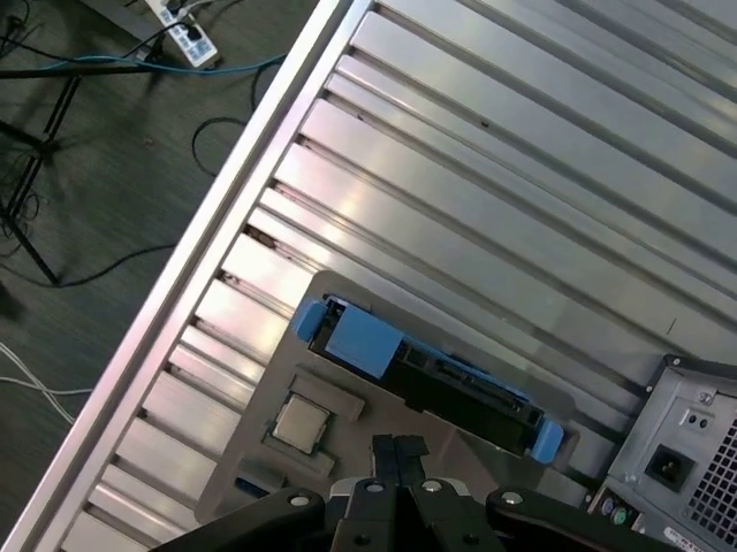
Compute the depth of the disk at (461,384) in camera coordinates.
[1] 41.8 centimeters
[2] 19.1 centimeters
[2] 19.1 centimeters
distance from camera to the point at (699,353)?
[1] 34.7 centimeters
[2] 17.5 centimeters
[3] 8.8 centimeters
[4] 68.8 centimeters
[1] 34.7 centimeters
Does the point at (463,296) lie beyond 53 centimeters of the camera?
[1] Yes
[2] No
[2] No
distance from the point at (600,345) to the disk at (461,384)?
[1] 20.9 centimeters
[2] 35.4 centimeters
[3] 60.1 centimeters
[1] 20.9 centimeters
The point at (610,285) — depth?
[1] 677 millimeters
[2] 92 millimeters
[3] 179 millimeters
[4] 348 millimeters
[4] 348 millimeters
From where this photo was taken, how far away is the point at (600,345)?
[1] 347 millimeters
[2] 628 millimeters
[1] 347 millimeters
